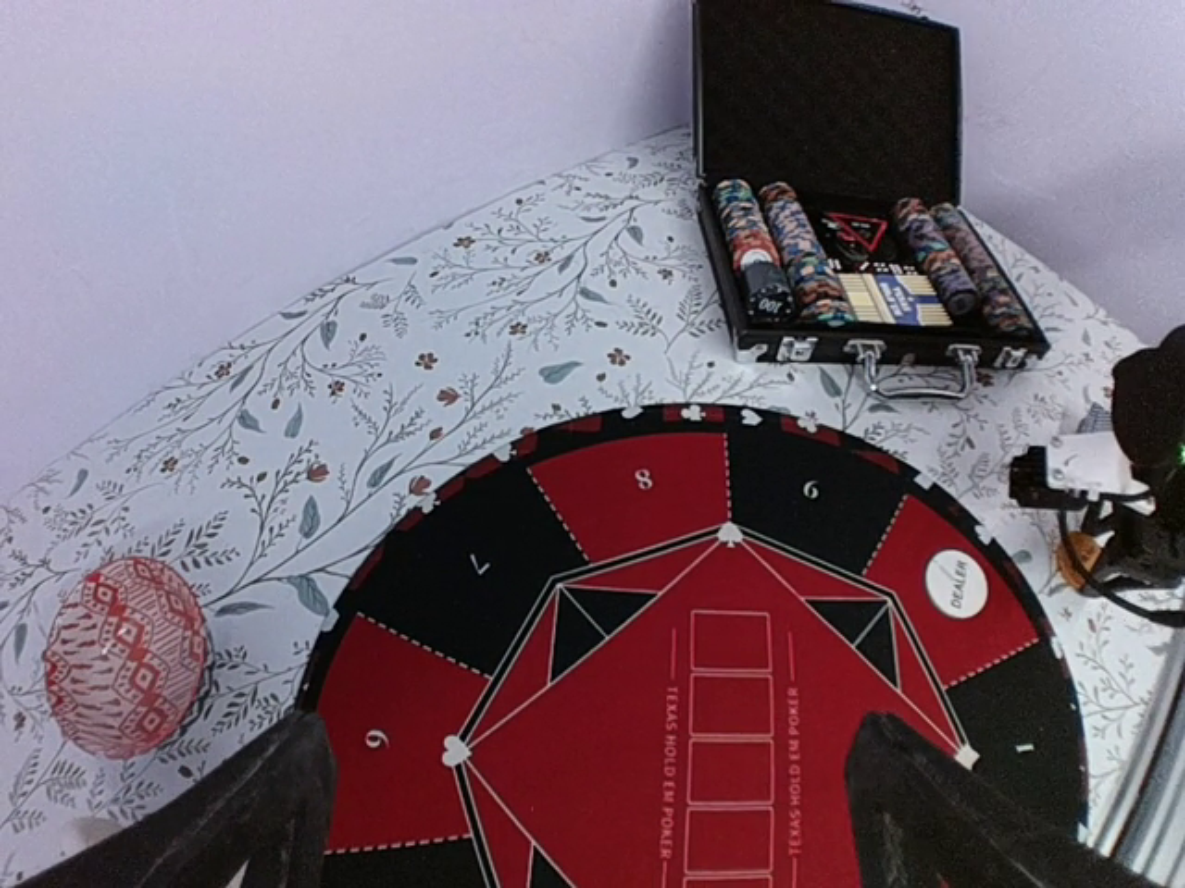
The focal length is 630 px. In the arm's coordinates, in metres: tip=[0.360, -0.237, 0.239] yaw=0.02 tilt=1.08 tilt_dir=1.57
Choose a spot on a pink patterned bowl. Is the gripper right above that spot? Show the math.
Pink patterned bowl: pixel (130, 648)
Going straight down, the gripper lands at: (572, 813)
Error right in the picture ≈ -0.272 m
Error up in the picture ≈ 0.061 m
Picture right, in the arm's axes = (cos(yaw), sin(yaw)) = (cos(0.02), sin(0.02)) = (1.000, 0.020)
Picture up, in the arm's axes = (-sin(yaw), cos(yaw)) = (-0.020, 1.000)
Move = error right × picture right + error up × picture up = -0.272 × (1.000, 0.020) + 0.061 × (-0.020, 1.000) = (-0.273, 0.056) m
New position = tip + move = (0.360, -0.237) + (-0.273, 0.056) = (0.087, -0.181) m
Distance to move = √((-0.273)² + 0.056²) = 0.279 m
Lined up (within 0.02 m)? 0.279 ≥ 0.02, so no
